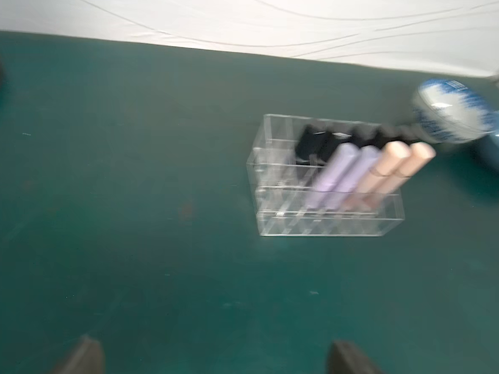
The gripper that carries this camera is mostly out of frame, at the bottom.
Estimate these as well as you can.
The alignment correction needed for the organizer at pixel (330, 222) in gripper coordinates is 133 mm to the right and 84 mm down.
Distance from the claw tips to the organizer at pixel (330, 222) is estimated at 266 mm.
